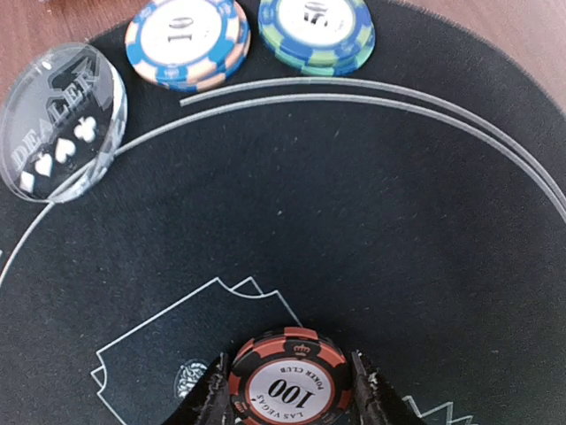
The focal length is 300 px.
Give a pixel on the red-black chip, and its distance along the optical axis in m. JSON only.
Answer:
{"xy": [287, 390], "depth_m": 0.082}

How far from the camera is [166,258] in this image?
0.301 feet

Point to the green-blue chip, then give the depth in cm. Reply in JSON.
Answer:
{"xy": [317, 32], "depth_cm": 8.9}

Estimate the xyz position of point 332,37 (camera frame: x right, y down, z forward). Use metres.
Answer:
(0.015, -0.059, 0.090)

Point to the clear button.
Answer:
(57, 124)

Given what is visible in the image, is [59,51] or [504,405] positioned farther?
[504,405]

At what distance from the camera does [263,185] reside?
3.76 inches

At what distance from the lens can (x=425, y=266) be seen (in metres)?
0.101

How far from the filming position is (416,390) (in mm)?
100

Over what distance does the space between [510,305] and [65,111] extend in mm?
199

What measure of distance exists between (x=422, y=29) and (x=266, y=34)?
0.069 metres

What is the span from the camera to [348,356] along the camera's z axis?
97 millimetres

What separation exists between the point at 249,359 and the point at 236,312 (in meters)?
0.018

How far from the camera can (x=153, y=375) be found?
0.090 metres

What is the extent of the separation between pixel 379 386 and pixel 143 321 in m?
0.078

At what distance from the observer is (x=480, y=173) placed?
4.12 inches

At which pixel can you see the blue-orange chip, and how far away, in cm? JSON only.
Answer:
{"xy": [185, 40], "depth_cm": 8.4}

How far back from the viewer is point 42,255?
0.086 metres

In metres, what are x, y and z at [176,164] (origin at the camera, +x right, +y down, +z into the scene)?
(-0.036, -0.015, 0.093)

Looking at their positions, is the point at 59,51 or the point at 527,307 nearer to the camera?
the point at 59,51
